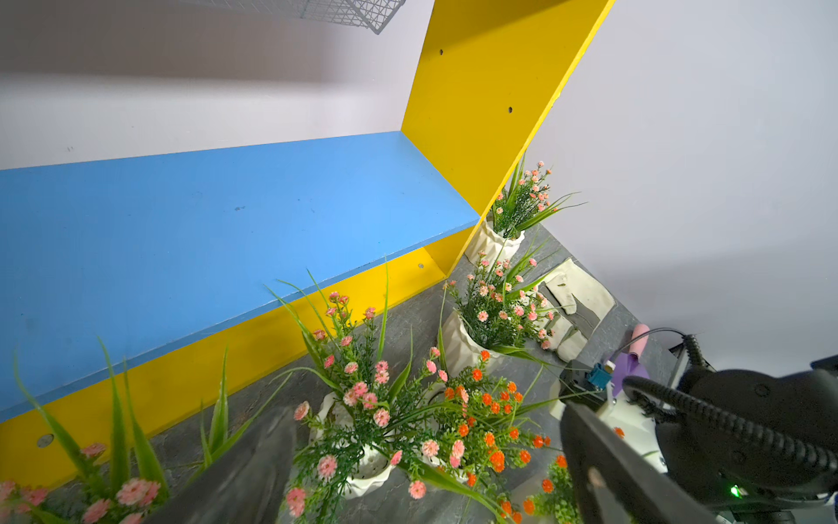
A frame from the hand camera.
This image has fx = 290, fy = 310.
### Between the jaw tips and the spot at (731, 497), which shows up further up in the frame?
The jaw tips are further up in the frame.

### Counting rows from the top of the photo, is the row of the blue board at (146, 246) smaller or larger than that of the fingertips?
The row number is smaller for the blue board at (146, 246).

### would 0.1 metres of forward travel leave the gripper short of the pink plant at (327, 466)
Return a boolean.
false

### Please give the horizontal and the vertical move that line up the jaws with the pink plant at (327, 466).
0.059 metres to the left and 0.103 metres down in the gripper frame.

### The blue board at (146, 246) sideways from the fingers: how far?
Something like 0.226 metres to the left.

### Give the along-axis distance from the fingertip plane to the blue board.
0.157 metres or so.

